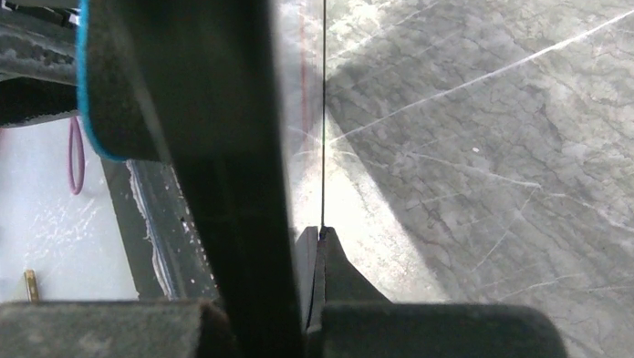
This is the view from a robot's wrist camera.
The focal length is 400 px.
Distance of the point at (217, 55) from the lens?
Roughly 4.1 cm
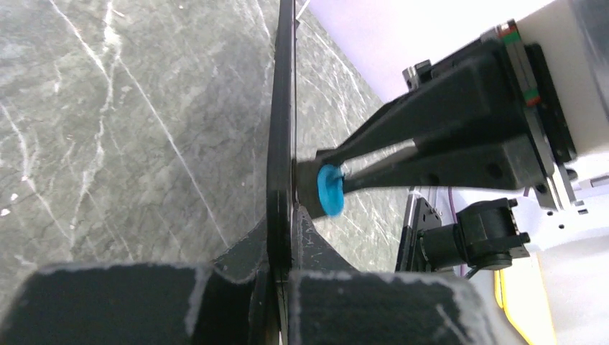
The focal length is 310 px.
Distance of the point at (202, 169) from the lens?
Roughly 29.5 cm
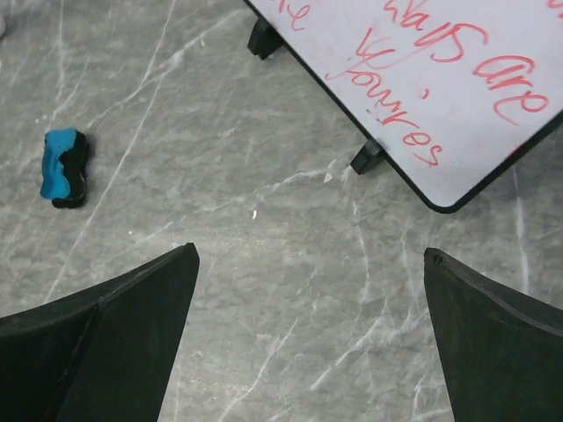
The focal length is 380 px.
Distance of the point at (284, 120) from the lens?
Roughly 35.6 cm
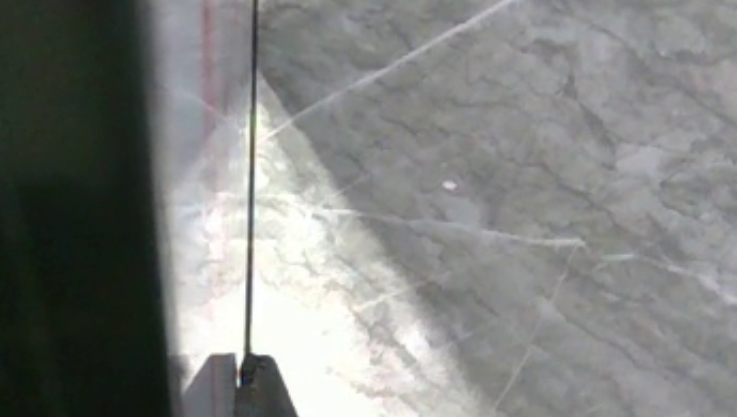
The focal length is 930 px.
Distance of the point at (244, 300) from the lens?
Roughly 32.0 cm
